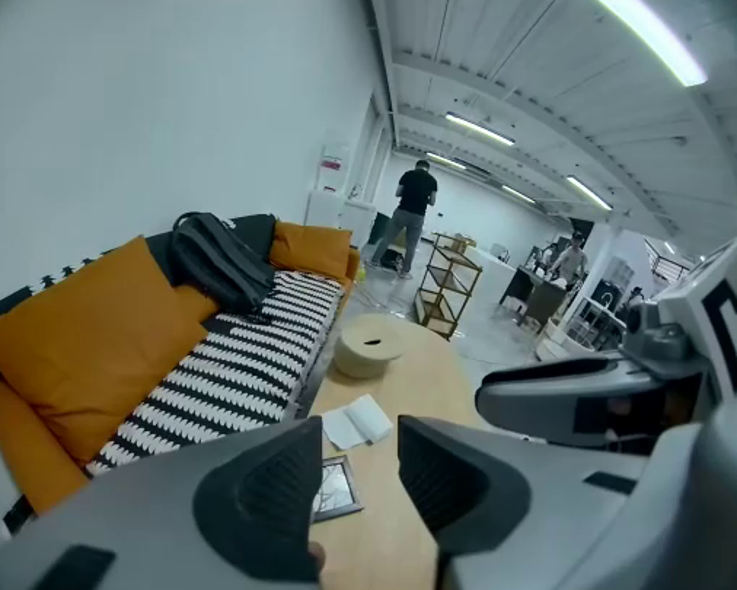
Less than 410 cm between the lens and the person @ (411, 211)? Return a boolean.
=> True
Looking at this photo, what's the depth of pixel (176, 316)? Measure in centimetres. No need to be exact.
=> 52 cm.
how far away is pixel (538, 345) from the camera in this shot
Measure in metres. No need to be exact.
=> 2.24 m.
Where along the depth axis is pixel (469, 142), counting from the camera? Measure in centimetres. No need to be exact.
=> 435 cm.
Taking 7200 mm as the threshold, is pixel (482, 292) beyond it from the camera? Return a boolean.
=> False
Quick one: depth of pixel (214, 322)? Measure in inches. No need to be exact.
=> 28 in.
